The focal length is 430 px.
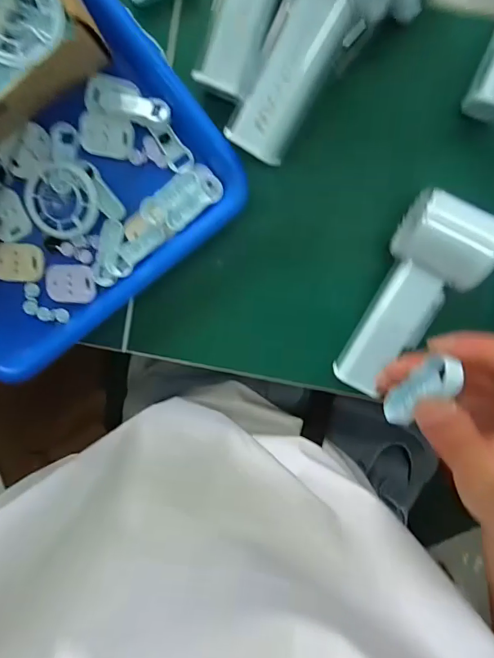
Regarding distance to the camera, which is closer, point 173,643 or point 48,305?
point 173,643

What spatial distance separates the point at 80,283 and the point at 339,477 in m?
0.262

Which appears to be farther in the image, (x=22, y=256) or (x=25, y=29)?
(x=22, y=256)

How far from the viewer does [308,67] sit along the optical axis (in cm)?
25.2

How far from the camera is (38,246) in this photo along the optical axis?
0.339m

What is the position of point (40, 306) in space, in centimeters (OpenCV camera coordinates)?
(-16.6, -1.9, 34.9)

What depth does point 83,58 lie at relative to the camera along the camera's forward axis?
29.8 cm

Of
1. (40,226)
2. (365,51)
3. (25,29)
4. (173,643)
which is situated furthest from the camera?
(40,226)

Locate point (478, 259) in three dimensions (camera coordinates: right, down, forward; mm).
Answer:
(152, -46, 273)

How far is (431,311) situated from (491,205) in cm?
12.0

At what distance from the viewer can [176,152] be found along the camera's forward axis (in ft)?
1.054

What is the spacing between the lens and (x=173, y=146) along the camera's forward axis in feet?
1.049

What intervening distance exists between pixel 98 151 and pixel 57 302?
123 mm

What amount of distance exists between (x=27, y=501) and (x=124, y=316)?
0.550 ft

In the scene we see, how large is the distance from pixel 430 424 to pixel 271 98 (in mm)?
212

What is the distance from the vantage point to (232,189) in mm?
307

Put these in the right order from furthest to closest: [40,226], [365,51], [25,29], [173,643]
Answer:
1. [40,226]
2. [365,51]
3. [25,29]
4. [173,643]

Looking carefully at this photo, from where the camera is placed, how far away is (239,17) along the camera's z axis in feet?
0.913

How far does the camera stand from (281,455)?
0.361m

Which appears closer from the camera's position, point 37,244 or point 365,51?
point 365,51

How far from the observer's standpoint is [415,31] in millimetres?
294

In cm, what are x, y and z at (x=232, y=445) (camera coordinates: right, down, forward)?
(-1.1, 9.3, 34.6)

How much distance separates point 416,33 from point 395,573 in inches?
14.78
